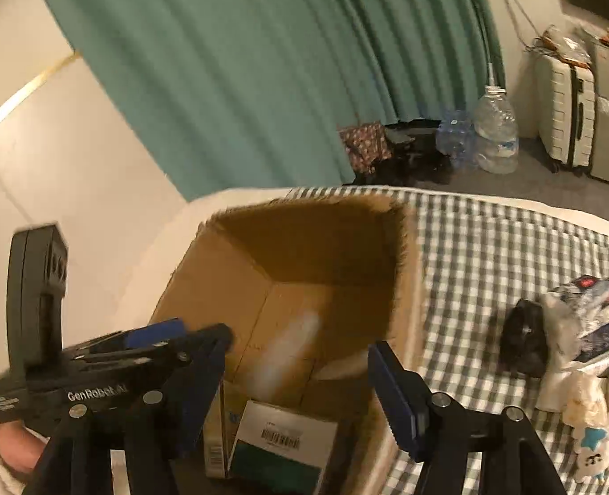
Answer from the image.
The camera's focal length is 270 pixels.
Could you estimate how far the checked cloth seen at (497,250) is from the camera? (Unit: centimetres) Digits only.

27.1

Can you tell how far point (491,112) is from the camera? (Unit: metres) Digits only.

0.948

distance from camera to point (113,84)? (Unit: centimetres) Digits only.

49.9

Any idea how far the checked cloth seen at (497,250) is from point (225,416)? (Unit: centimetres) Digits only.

34.8

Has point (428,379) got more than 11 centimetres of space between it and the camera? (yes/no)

yes

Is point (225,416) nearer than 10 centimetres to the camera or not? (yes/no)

no

